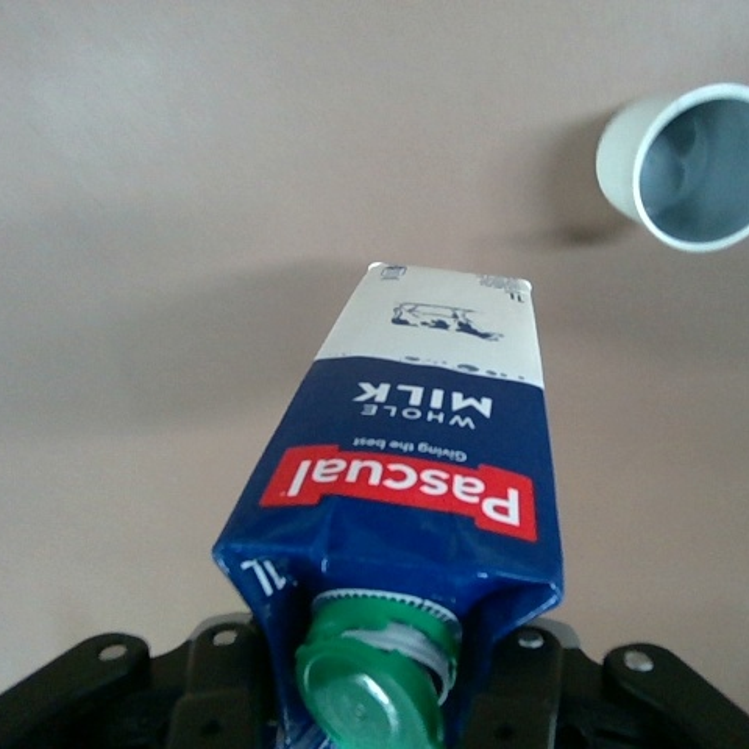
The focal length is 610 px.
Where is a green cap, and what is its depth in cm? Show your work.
Location: (370, 654)
Opposite edges: (297, 671), (453, 671)
Size in pixels = 453 - 297 = 156 px
True size ≈ 2.9 cm
Depth = focal length * true size / size in pixels = 610 * 2.9 / 156 = 11.3 cm
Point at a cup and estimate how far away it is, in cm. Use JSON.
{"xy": [696, 164], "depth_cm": 39.9}
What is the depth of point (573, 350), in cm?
45.9
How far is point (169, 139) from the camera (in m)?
0.398
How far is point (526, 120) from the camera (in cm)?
39.3
